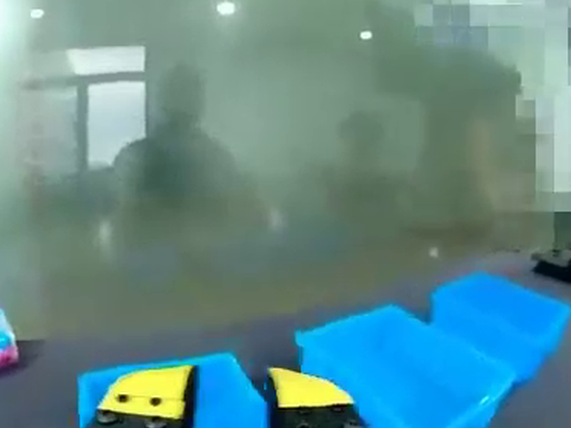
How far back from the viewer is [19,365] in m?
0.230

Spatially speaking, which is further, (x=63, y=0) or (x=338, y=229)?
(x=338, y=229)

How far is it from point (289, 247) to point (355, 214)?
0.116m

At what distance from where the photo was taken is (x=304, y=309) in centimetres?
43.9

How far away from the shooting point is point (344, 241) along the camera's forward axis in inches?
18.76

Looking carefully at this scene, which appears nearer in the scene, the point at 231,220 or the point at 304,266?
the point at 231,220

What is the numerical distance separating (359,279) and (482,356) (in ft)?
0.958

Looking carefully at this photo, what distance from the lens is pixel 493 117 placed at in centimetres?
62.4

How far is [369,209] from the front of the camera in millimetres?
488

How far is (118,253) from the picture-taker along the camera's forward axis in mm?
339

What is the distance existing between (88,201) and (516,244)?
0.968 meters

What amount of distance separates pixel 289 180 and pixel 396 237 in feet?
0.739

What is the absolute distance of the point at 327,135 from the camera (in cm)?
43.6

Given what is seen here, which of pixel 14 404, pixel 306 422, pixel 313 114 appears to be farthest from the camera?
pixel 313 114

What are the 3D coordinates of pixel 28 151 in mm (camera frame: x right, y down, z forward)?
(-280, -76, 273)

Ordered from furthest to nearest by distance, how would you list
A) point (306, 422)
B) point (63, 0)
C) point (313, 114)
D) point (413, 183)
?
1. point (413, 183)
2. point (313, 114)
3. point (63, 0)
4. point (306, 422)

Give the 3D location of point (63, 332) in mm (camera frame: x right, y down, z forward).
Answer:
(-271, 147, 315)

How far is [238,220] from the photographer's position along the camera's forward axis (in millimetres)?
398

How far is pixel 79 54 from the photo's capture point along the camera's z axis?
28.2cm

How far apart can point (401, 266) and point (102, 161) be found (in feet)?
1.601

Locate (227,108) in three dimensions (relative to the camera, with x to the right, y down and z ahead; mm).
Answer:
(-66, -127, 370)

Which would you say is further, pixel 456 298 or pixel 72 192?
pixel 456 298

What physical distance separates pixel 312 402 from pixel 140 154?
0.328 metres
